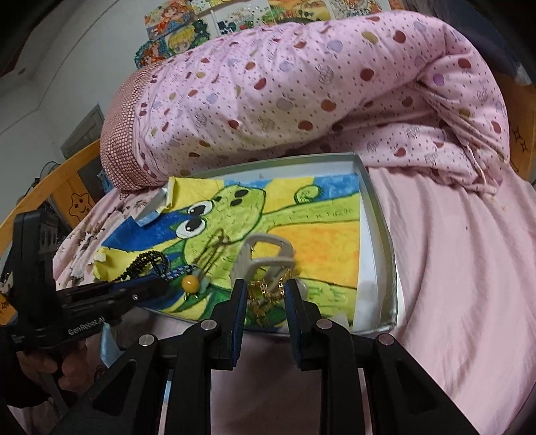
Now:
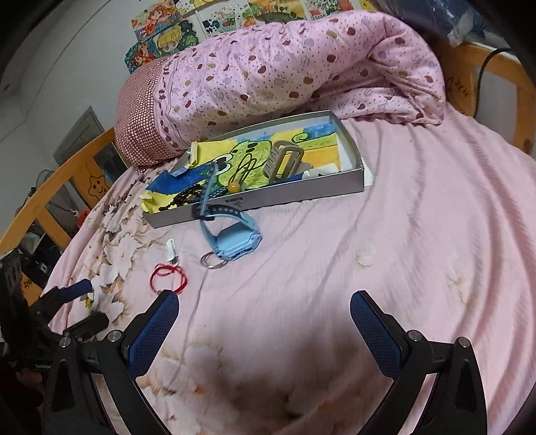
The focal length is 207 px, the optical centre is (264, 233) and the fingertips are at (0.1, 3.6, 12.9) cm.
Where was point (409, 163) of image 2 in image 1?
[463, 289]
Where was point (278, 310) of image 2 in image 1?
out of view
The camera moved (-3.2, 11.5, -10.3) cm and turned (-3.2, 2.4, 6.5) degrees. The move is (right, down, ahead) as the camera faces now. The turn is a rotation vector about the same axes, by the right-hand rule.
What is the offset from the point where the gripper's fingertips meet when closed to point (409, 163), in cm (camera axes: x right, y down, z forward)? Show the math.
Same point in image 1: (463, 289)
Lens distortion: too large to triangulate
Depth ≈ 21.5 cm
Right of the camera ≈ 19.5 cm
Down from the camera ≈ -9.4 cm
From the fingertips = (right, down, depth) - fingertips = (19.5, -9.4, 21.5) - (0.1, 3.6, 12.9) = (19.4, -13.0, 8.6) cm
Between the fingers? no
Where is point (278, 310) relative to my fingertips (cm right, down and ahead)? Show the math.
Same point in image 1: out of view, so can't triangulate
Depth ≈ 16.5 cm
Right of the camera ≈ 1.2 cm
Down from the camera ≈ 6.5 cm
From the fingertips = (right, down, depth) - fingertips = (1.2, 6.5, 16.5) - (0.1, 3.6, 12.9) = (1.1, 2.9, 3.6) cm
Between the fingers? no
